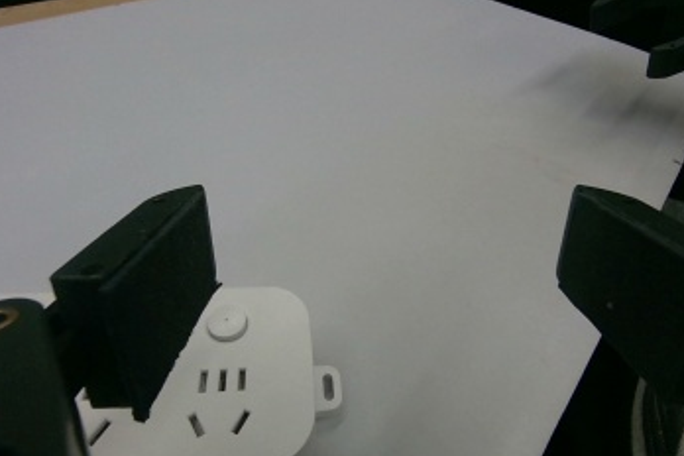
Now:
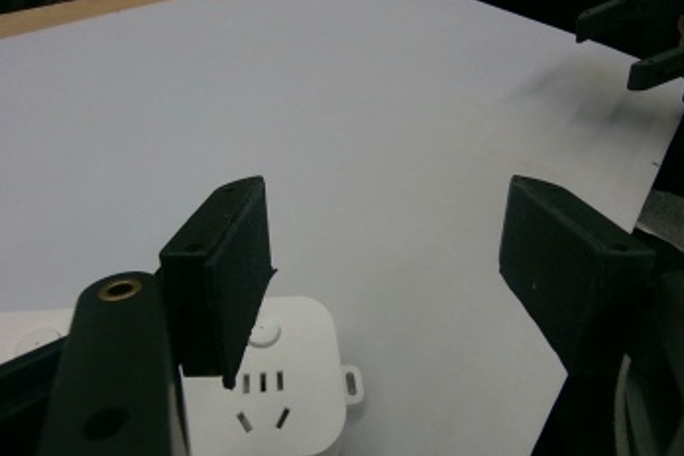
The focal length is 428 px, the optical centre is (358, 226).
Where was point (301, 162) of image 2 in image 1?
[293, 153]
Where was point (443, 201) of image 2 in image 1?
[443, 195]
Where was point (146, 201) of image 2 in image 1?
[125, 189]
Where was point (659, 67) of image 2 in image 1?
[682, 51]
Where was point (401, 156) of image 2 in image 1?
[400, 148]
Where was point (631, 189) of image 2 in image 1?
[650, 186]
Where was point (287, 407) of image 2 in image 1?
[248, 410]
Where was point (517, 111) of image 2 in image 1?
[527, 105]
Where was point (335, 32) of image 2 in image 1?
[338, 28]
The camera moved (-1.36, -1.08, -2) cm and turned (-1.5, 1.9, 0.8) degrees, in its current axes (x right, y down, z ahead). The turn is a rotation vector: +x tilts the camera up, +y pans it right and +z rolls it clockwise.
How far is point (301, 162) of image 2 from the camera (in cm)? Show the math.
In image 1: (293, 153)
Lens distortion: small
Corrected for the turn = (293, 153) rotated by (1.5, -1.9, -0.8) degrees = (277, 142)
Parallax in x = 277 - 301 = -24 px
Pixels from centre = 277 - 358 = -81 px
Depth = (focal length * move right - pixels from centre * move ahead) / parallax = (428 * (-1.36) - (-81) * (-2)) / (-24) = (-582.08 - 162) / (-24) = -744.08 / (-24) = 31.0 cm
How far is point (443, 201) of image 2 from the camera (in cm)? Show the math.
In image 1: (443, 195)
Lens distortion: small
Corrected for the turn = (443, 195) rotated by (1.5, -1.9, -0.8) degrees = (428, 183)
Parallax in y = 183 - 201 = -18 px
Pixels from centre = 183 - 226 = -43 px
Depth = (focal length * move down - pixels from centre * move ahead) / parallax = (428 * (-1.08) - (-43) * (-2)) / (-18) = (-462.24 - 86) / (-18) = -548.24 / (-18) = 30.5 cm
